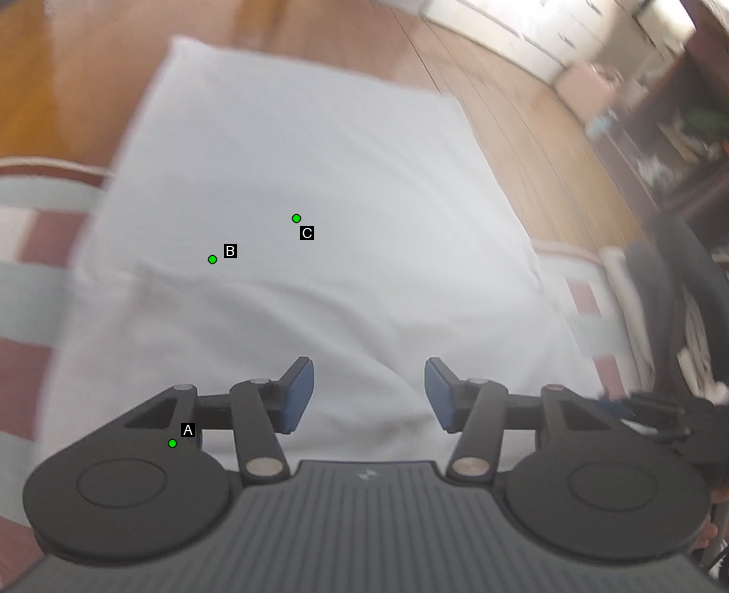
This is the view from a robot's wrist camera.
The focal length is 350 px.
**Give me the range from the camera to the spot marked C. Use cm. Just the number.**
30.5

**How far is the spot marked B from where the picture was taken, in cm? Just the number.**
25.3

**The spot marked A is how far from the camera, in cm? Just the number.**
6.5

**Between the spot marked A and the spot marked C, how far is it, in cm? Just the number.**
26.1

